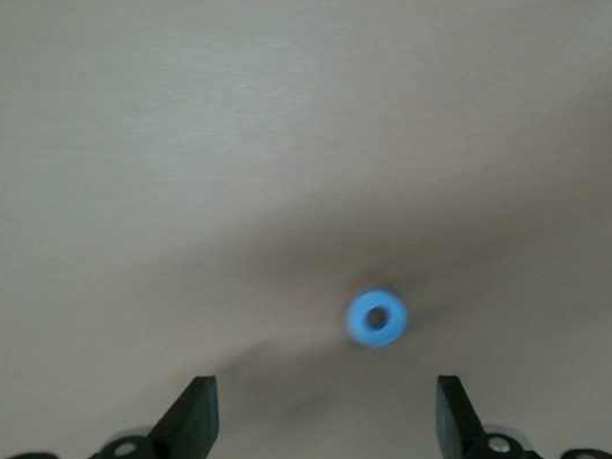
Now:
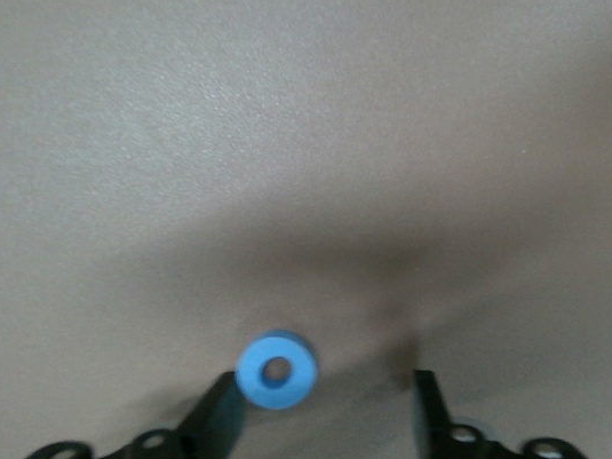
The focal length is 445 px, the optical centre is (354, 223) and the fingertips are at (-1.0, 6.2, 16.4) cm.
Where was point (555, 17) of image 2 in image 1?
[600, 46]
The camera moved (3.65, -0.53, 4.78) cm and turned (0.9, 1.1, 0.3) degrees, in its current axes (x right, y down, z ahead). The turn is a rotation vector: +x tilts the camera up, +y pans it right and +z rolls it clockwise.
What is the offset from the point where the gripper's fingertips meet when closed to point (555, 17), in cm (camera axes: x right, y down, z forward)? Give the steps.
Same point in image 1: (600, 46)
Lens distortion: small
Corrected for the turn = (600, 46) rotated by (-0.9, -1.1, -0.3) degrees = (587, 55)
Shift in y = 55 - 17 = 38 px
Pixels from centre = 55 - 223 = -168 px
Depth = (focal length · move down - pixels from centre · move ahead) / shift = (445 · (-0.53) - (-168) · 4.78) / 38 = (-235.85 - (-803.04)) / 38 = 567.19 / 38 = 14.9 cm
Right of the camera = (x - centre x) · depth / focal length = (555 - 354) · 14.9 / 445 = 6.7 cm
Down from the camera = (y - centre y) · depth / focal length = (17 - 223) · 14.9 / 445 = -6.9 cm
Offset = (right, down, depth) - fingertips = (6.7, -6.9, 14.9) - (-1.0, 6.2, 16.4) = (7.7, -13.1, -1.5) cm
Between the fingers? no
